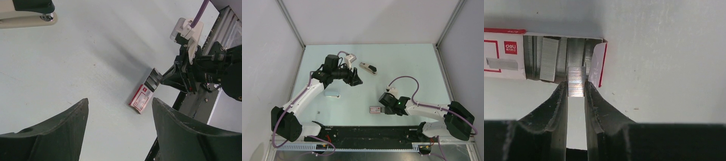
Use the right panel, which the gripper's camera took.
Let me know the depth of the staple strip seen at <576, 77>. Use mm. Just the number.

143

